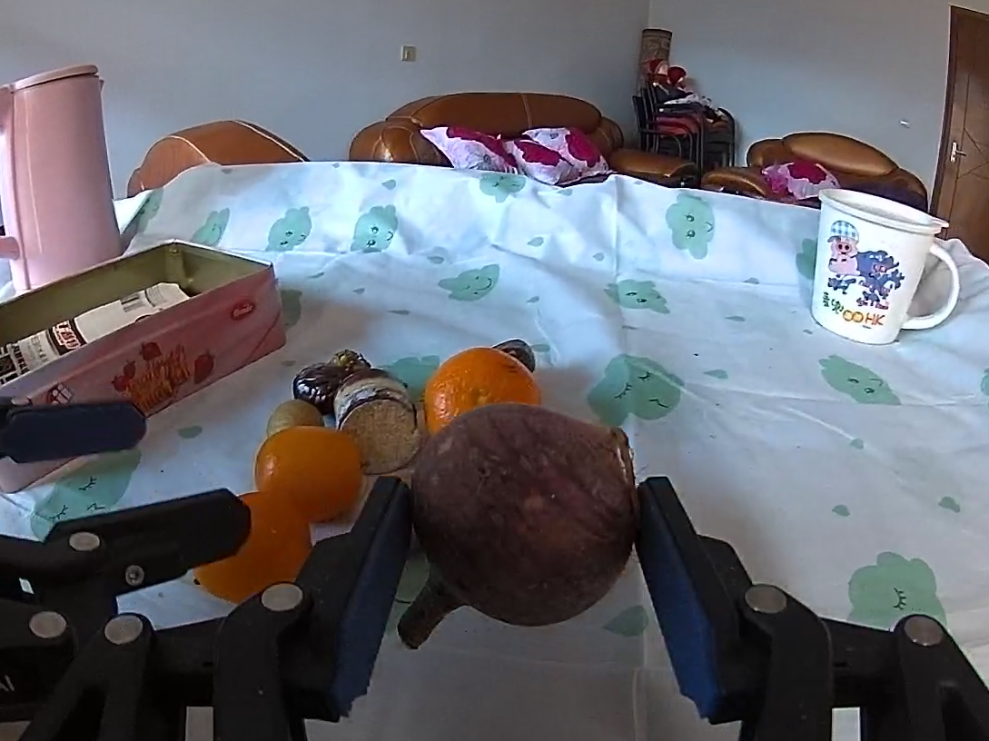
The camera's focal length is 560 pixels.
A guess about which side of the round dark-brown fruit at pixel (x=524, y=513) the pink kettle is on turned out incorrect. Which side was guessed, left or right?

right

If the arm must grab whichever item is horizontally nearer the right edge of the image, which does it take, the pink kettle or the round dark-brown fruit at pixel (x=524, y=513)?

the round dark-brown fruit

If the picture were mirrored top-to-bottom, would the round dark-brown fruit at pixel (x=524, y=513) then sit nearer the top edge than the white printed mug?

yes

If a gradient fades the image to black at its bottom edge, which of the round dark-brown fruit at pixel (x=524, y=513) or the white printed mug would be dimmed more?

the round dark-brown fruit

